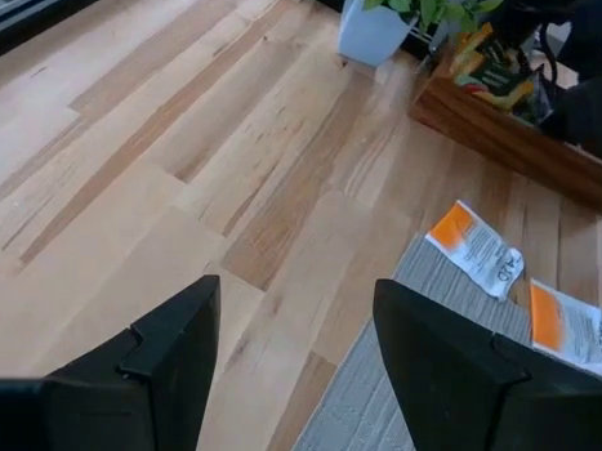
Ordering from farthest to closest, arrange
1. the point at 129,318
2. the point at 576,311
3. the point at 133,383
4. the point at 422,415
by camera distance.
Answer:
the point at 576,311, the point at 129,318, the point at 422,415, the point at 133,383

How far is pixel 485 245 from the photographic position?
379mm

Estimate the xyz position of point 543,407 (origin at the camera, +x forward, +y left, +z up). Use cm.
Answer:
(5.5, -3.1, -2.3)

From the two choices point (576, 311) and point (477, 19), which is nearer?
point (576, 311)

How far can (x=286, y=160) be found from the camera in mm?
355

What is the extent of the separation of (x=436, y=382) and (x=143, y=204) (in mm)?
253

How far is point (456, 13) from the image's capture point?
15.43 inches

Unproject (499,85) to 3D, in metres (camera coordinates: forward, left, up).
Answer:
(0.427, -0.195, 0.138)

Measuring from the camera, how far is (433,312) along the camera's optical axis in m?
0.09

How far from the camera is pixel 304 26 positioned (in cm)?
46.9

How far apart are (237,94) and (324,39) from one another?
6.03 inches

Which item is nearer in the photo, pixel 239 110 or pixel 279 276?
pixel 279 276

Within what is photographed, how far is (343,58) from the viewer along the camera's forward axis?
1.515ft

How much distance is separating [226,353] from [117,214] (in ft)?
0.39

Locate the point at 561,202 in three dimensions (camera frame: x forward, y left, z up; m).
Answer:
(0.451, -0.268, 0.023)

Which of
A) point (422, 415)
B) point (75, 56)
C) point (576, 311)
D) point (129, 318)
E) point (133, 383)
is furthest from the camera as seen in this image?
point (576, 311)

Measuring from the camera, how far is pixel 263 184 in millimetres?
333

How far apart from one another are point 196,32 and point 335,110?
6.18 inches

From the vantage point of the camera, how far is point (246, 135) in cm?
35.5

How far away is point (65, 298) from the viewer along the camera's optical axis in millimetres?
238

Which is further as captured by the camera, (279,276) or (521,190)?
(521,190)

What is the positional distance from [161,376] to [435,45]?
51.8cm

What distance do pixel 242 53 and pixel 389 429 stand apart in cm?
35.1
